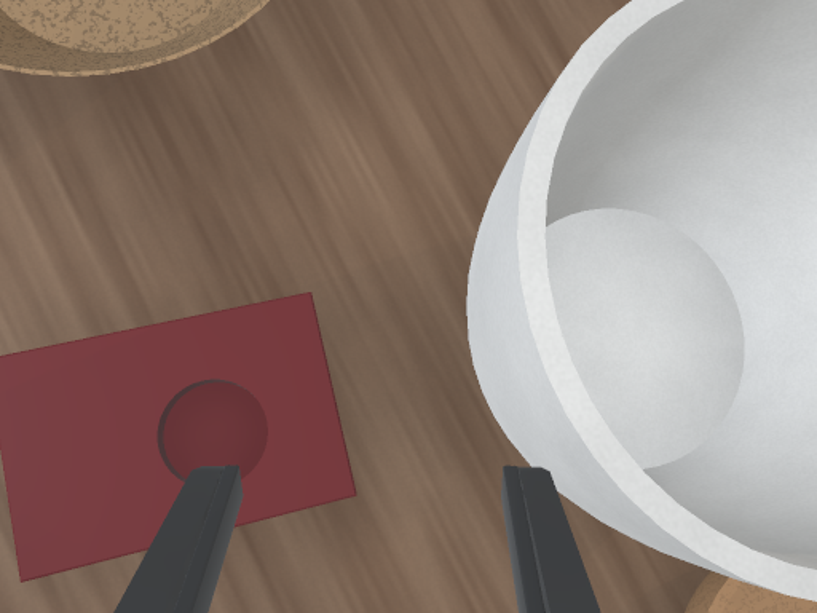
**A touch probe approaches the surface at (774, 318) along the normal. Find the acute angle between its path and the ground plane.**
21°

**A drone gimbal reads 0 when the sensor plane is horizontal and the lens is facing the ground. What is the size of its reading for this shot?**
14°

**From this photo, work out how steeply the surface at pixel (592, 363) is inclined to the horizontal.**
0°

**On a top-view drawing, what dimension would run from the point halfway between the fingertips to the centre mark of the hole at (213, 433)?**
3cm

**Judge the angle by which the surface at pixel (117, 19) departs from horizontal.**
0°

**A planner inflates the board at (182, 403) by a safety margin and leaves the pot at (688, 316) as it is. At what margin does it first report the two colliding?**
3cm

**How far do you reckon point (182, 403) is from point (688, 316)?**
13cm

